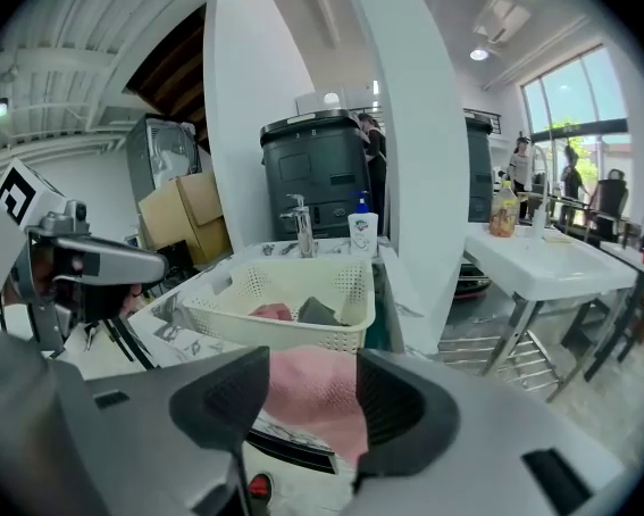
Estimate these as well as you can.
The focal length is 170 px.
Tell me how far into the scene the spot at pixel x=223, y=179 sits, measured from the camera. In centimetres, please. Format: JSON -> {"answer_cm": 78.9}
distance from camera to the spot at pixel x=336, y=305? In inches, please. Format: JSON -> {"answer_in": 18.0}
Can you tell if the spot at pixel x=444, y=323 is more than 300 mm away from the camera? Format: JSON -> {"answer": true}
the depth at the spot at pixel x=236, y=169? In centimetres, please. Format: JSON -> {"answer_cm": 84.0}
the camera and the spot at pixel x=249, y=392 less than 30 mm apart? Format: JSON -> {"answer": false}
